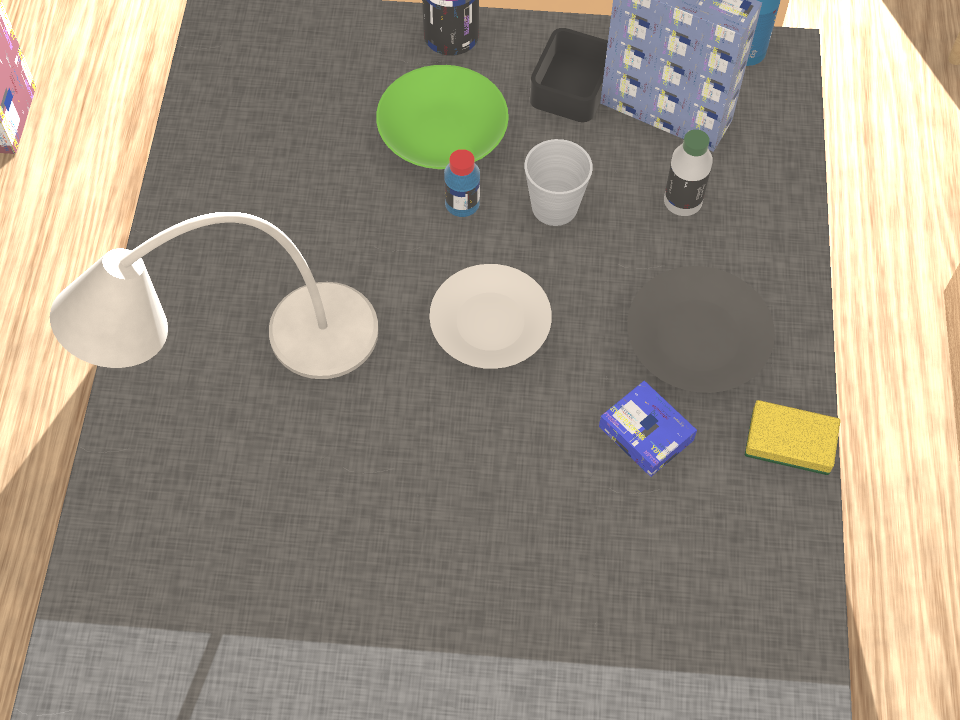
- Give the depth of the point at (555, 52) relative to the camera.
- 1.88 m
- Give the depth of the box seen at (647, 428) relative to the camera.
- 1.58 m
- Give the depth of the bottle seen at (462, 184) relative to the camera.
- 1.70 m
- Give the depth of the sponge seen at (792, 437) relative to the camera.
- 1.58 m
